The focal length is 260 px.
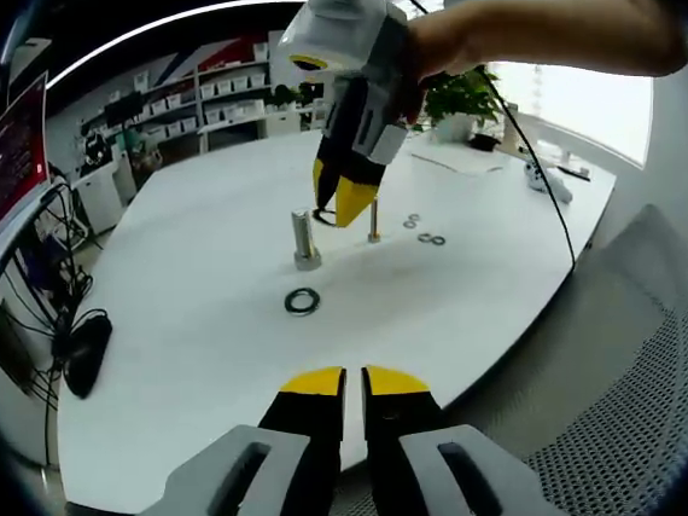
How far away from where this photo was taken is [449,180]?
516 millimetres

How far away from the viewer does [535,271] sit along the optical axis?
265 millimetres

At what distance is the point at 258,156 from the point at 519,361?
846 mm

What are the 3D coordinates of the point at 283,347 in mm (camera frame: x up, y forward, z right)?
(-78, 209, -53)

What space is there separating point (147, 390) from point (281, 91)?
3.804m

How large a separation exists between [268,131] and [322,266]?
116.15 inches

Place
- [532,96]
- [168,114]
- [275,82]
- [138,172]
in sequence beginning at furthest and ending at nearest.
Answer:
[275,82]
[168,114]
[138,172]
[532,96]

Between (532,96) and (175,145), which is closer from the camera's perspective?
(532,96)

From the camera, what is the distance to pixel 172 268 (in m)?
0.305

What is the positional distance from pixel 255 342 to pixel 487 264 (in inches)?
10.87

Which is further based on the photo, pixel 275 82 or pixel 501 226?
pixel 275 82

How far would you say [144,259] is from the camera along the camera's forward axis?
0.327m

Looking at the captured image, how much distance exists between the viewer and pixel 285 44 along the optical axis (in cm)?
11.4

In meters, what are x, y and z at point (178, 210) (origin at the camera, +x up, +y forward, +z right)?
(0.101, 0.465, -0.361)

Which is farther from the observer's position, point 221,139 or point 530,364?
point 221,139

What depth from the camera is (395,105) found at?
0.477 feet

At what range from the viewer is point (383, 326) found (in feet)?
0.732

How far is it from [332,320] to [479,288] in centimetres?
16.3

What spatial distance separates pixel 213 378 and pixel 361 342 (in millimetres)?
134

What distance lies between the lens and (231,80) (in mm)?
3684

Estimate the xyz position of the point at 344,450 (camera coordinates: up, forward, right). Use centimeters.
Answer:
(-13.0, 13.7, 0.0)

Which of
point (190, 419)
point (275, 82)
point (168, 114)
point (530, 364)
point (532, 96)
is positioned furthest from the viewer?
point (275, 82)

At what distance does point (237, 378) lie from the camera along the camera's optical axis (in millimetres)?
183
